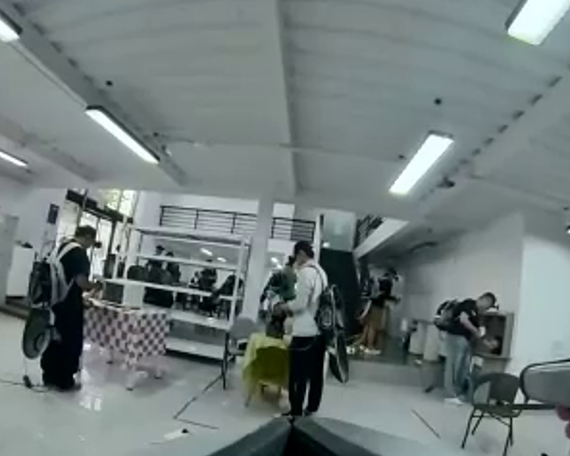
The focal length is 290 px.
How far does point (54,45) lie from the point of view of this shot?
From where the picture was taken, point (54,45) is about 1943 millimeters away.

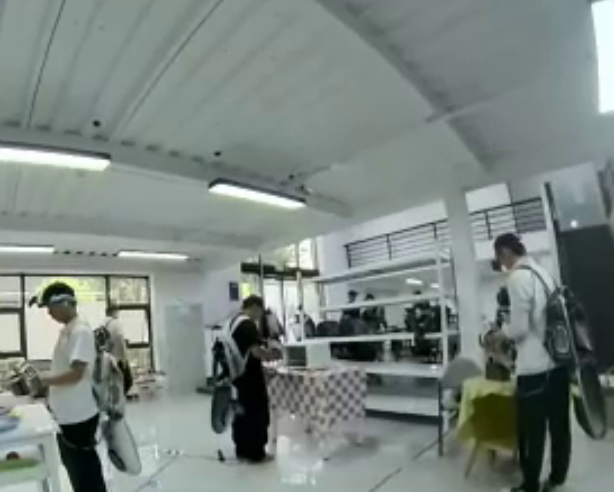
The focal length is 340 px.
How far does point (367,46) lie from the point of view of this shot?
From where the picture was taken, point (367,46) is about 1965 millimeters away.

